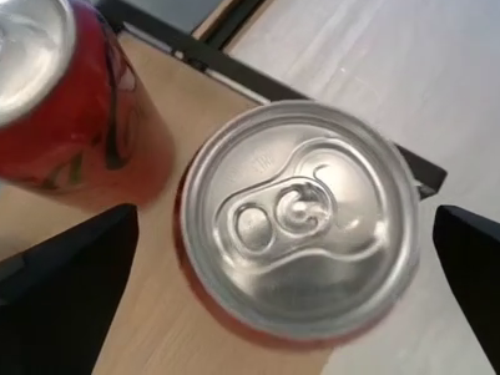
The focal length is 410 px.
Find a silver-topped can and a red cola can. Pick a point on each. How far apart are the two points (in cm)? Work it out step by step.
Silver-topped can: pixel (298, 201), depth ≈ 8.7 cm
Red cola can: pixel (8, 77), depth ≈ 10.4 cm
Difference across the image ≈ 7.9 cm
Depth difference = 10.4 - 8.7 = 1.7 cm
Total distance = √(difference across the image² + depth difference²) = √(7.9² + 1.7²) = 8.1 cm
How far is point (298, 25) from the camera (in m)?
0.410
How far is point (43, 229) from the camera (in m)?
0.213
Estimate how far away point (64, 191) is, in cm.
14.0
